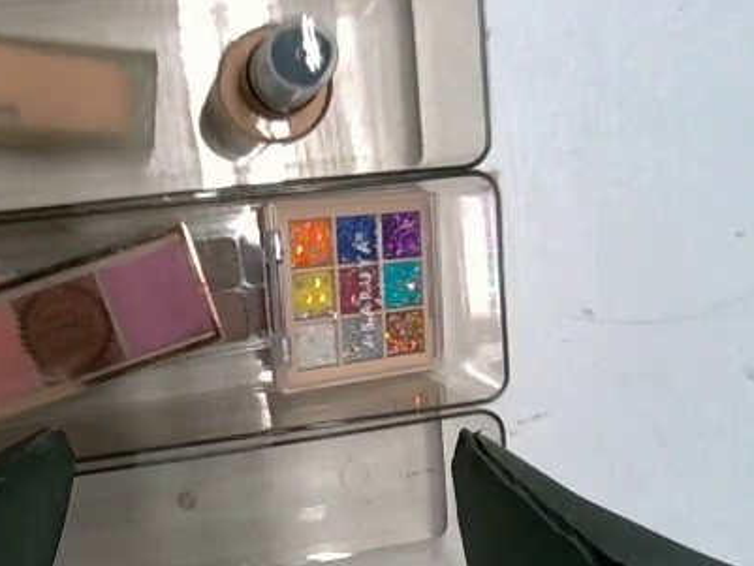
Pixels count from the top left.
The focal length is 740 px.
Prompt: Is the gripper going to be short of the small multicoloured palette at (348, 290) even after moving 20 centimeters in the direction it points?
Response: Nope

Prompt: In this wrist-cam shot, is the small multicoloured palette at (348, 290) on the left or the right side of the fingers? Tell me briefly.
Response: Right, as far as I can tell.

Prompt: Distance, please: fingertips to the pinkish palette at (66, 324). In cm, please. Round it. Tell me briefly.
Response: It's 14 centimeters.

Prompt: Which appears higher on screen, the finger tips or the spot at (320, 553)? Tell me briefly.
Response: In the image, the finger tips appear higher than the spot at (320, 553).

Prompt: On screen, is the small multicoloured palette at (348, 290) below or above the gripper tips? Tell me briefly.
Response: The small multicoloured palette at (348, 290) appears above the gripper tips in the 2D image.

